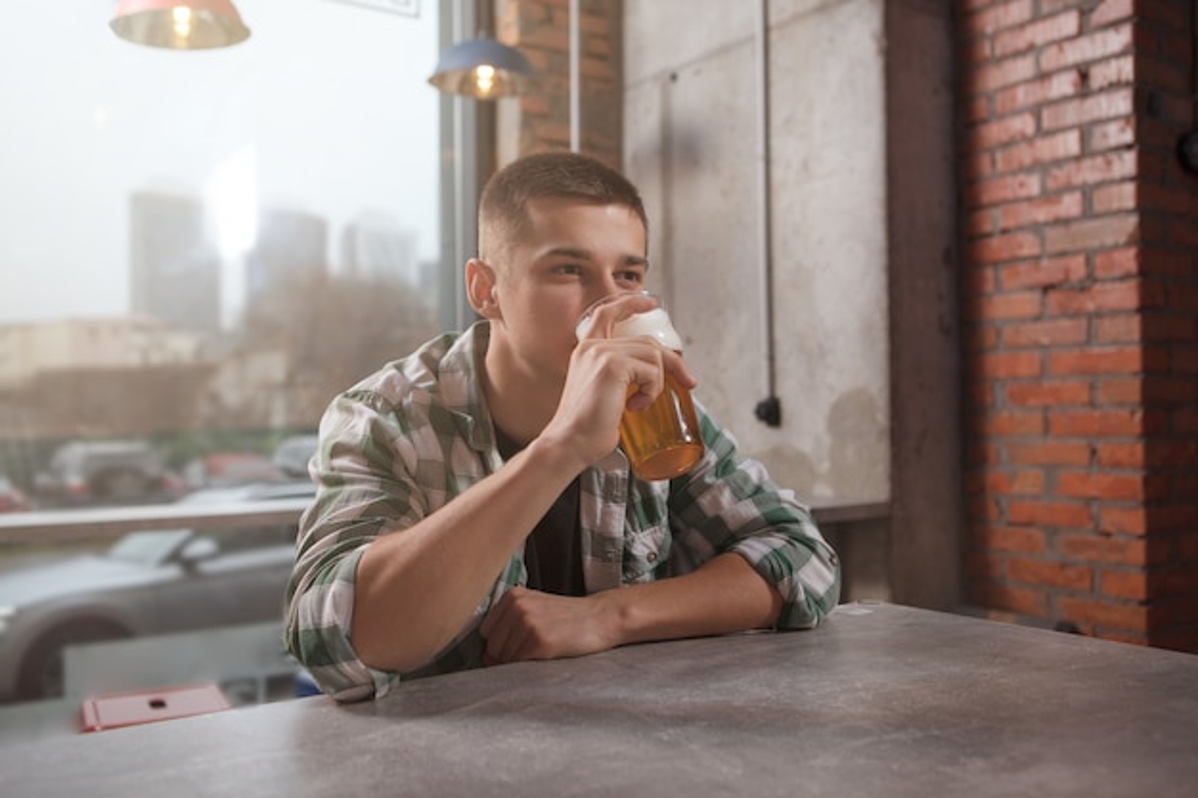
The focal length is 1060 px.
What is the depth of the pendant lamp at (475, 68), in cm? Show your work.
Opposite edges: (439, 58), (532, 78)
Real size ≈ 28.0 cm
Apparent size = √((532 - 439)² + (78 - 58)²) = 95 px
Depth = focal length × real size / apparent size = 1060 × 28.0 / 95 = 312.4 cm
